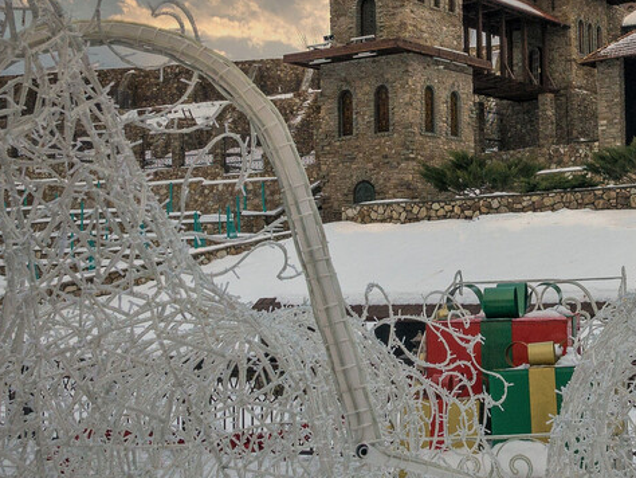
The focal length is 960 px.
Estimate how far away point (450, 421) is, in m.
4.953
